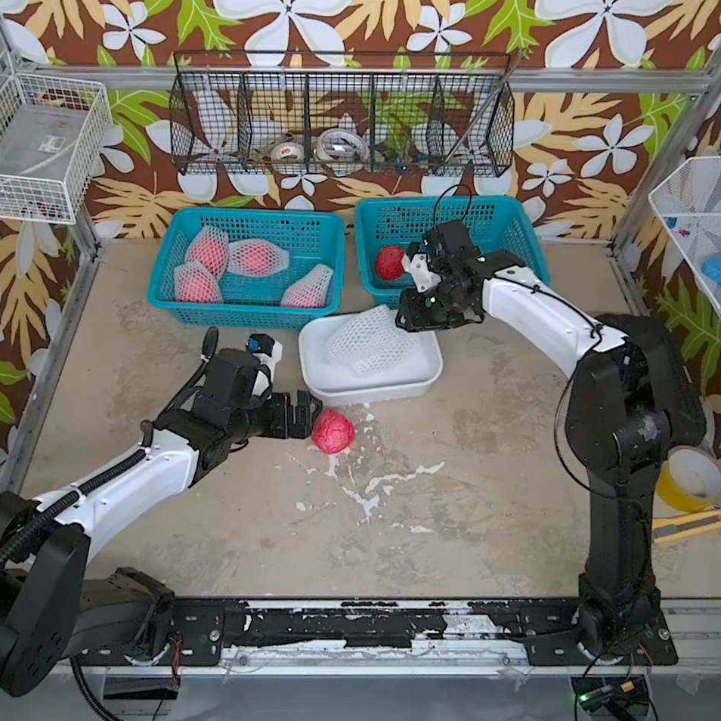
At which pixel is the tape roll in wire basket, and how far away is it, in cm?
(287, 153), 97.6 cm
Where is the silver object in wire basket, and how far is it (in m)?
(339, 146), 0.984 m
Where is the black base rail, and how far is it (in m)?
(550, 635), 0.754 m
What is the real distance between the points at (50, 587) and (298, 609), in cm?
46.1
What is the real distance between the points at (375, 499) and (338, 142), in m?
0.619
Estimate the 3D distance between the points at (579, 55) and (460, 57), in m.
0.200
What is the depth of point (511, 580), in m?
0.807
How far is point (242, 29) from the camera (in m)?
0.900
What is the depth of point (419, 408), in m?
0.976
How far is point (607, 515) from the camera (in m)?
0.608
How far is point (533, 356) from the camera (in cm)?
105.2
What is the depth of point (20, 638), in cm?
41.1
